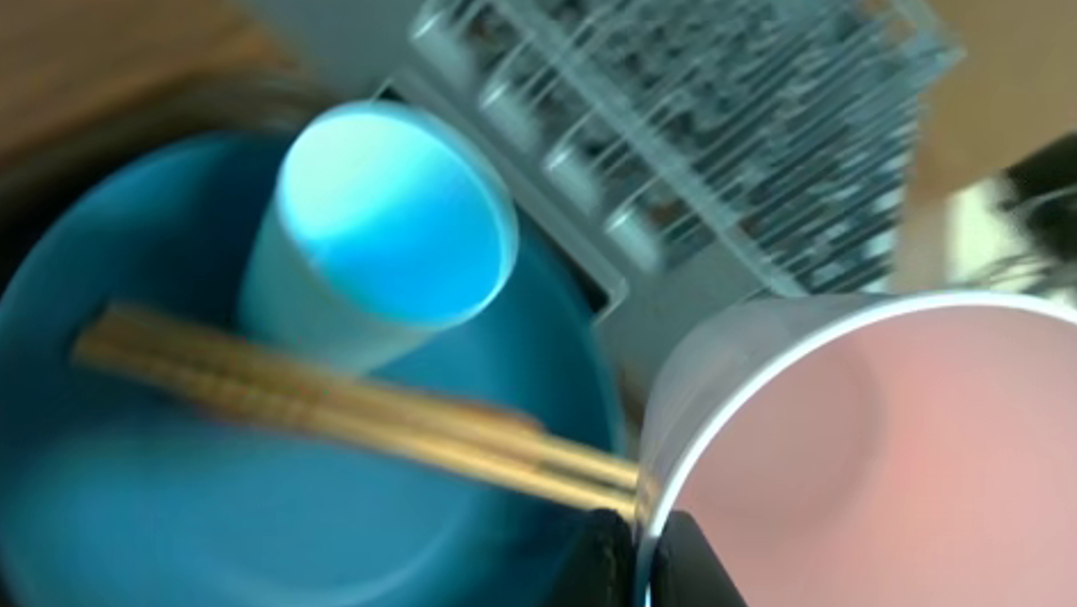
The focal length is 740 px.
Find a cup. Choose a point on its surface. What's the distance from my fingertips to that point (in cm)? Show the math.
Where the fingertips would meet: at (623, 548), depth ≈ 9.5 cm
Cup: at (384, 252), depth ≈ 28.2 cm
Forward = object depth - fingertip depth = 28.2 - 9.5 = 18.7 cm
Right of the fingertips ≈ -9.3 cm
Down from the fingertips ≈ -4.7 cm
Total distance = √(forward² + right² + down²) = √(18.7² + (-9.3)² + (-4.7)²) = 21.4 cm
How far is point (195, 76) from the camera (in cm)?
30.6
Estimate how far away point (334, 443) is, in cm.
27.1
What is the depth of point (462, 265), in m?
0.262
